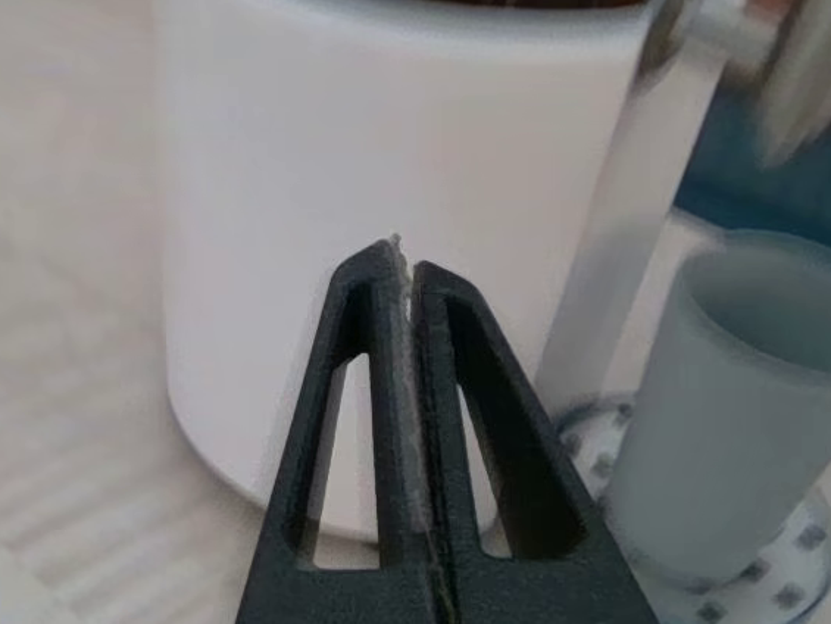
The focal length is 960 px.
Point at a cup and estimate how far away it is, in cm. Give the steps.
Location: (709, 465)
Opposite edges: (656, 339), (822, 470)
Size in the image = sqrt((822 - 656)^2 + (470 - 339)^2) = 211 px
Actual size ≈ 6.8 cm
Distance from the camera = focal length * actual size / size in the image = 960 * 6.8 / 211 = 30.9 cm
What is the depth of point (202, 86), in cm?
32.4
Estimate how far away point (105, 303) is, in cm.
54.2
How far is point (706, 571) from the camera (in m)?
0.36
